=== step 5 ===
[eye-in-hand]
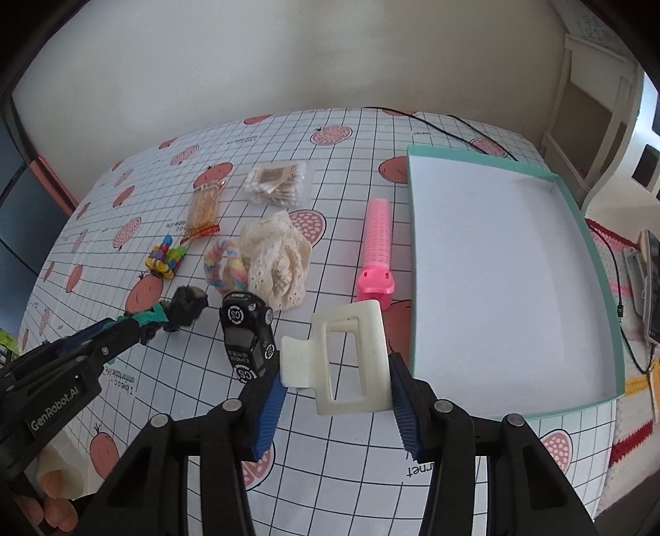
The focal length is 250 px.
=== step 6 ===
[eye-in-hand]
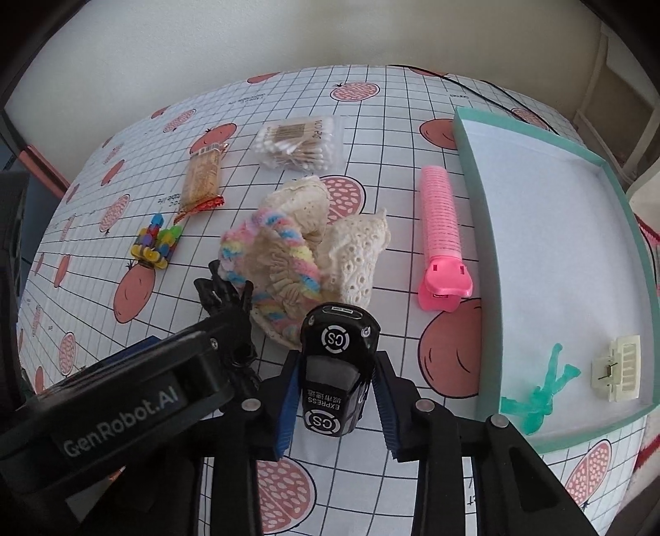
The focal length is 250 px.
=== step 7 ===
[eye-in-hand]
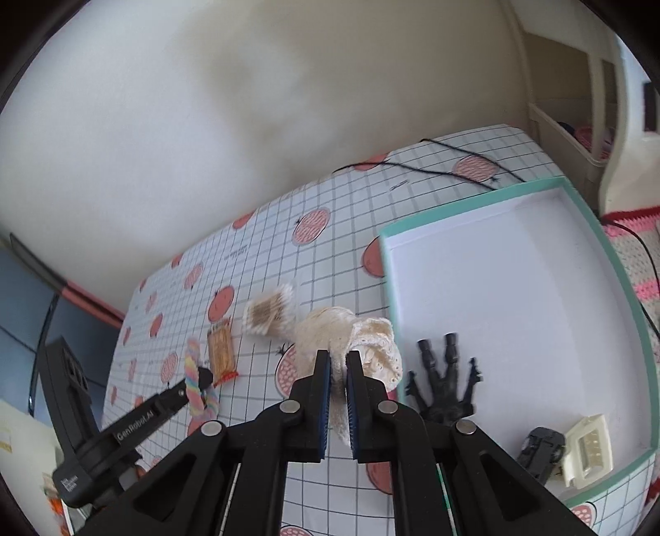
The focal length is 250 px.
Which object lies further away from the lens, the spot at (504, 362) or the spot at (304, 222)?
spot at (304, 222)

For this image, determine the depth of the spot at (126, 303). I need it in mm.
1123

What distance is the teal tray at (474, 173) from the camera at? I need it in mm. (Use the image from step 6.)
157

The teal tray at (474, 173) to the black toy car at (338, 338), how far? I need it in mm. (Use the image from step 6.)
161

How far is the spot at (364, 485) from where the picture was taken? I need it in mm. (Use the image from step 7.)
176

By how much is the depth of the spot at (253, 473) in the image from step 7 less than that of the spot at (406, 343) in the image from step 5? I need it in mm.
144

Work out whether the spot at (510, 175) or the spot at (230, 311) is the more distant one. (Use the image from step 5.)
spot at (510, 175)

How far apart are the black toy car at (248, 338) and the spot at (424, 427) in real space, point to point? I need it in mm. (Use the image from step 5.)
118

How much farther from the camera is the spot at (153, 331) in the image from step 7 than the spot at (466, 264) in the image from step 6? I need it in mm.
365

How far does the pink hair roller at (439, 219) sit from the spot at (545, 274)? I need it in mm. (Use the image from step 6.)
100

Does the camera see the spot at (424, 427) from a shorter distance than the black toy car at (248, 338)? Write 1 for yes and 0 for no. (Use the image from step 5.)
1

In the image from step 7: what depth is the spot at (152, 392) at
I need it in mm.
407

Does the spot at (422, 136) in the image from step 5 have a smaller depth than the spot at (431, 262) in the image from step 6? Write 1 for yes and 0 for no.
0

